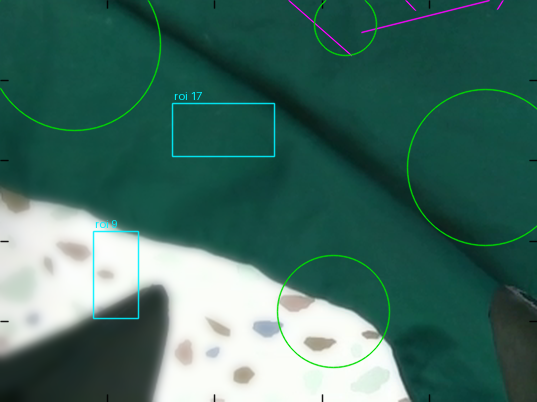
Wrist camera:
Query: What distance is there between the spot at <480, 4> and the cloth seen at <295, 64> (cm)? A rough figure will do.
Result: about 9 centimetres
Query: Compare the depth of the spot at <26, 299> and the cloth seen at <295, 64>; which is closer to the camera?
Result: the cloth seen at <295, 64>
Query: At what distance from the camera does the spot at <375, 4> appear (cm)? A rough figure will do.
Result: about 25 centimetres
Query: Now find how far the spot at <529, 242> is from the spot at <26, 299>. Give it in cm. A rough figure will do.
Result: about 30 centimetres
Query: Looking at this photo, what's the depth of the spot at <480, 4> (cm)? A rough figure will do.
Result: about 24 centimetres
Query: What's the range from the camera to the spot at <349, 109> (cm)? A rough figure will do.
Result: about 27 centimetres
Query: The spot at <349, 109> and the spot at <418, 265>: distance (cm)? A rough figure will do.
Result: about 9 centimetres
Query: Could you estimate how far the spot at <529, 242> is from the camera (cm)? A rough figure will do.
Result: about 27 centimetres
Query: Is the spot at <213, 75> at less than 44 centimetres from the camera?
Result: yes
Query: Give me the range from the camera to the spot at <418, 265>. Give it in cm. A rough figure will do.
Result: about 29 centimetres
